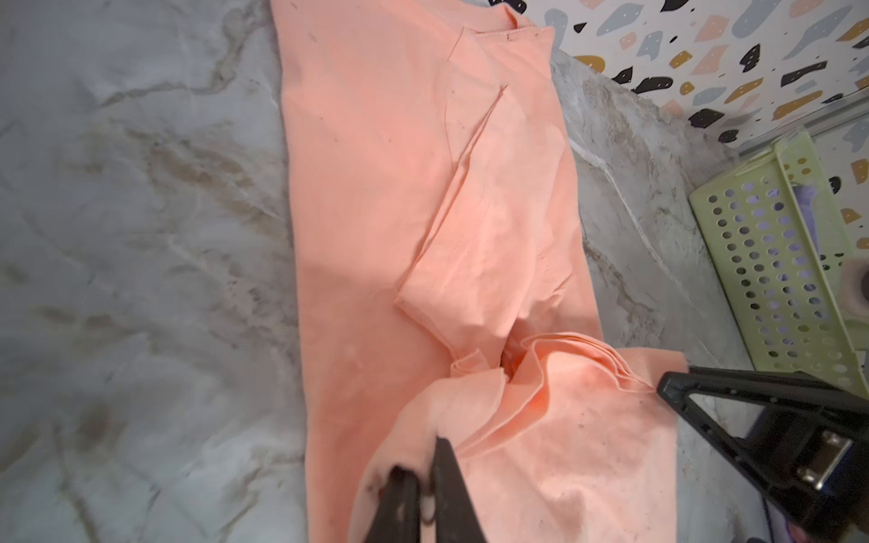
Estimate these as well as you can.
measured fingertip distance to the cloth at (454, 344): 78 mm.
